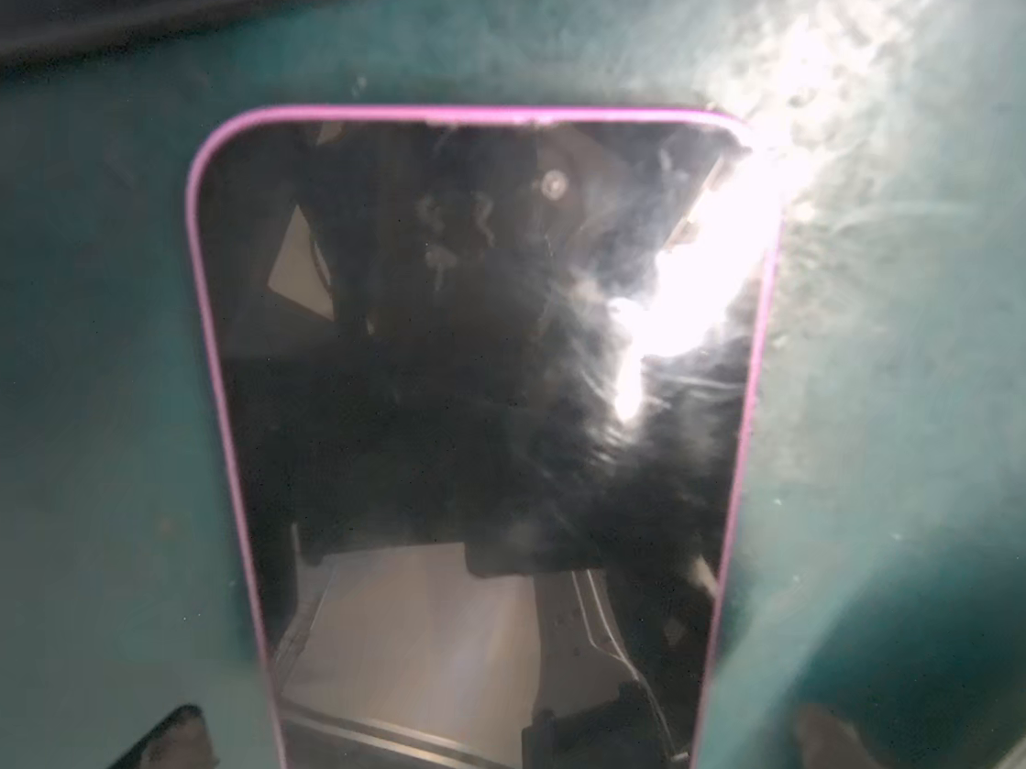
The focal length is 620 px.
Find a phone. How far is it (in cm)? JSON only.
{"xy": [487, 285], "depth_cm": 8.0}
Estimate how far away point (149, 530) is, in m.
0.096
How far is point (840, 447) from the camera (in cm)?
10.2
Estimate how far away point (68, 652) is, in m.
0.101
